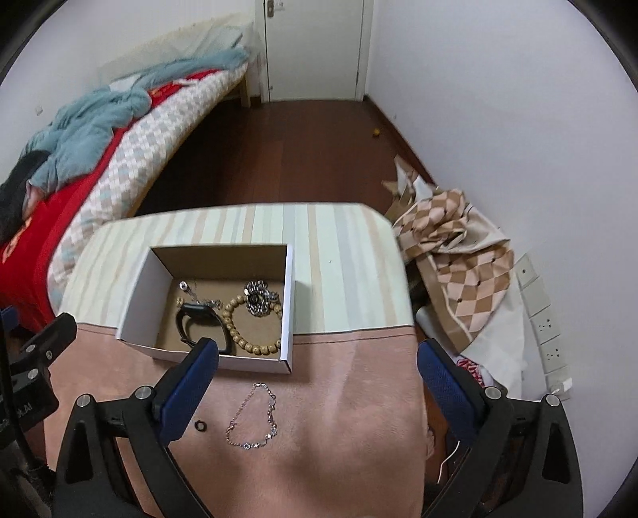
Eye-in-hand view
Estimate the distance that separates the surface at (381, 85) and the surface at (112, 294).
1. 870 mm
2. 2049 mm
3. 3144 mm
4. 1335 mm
2
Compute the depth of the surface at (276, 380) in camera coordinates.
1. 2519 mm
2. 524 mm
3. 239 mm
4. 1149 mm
3
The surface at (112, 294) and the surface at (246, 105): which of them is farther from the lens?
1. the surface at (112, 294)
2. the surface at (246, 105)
2
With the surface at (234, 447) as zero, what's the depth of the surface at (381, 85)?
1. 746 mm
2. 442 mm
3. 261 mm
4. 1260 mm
4
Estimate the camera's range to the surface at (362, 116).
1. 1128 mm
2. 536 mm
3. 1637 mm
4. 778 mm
3
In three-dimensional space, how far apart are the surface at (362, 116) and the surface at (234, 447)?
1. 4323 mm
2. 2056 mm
2
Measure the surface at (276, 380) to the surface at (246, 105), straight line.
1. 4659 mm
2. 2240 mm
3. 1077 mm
2
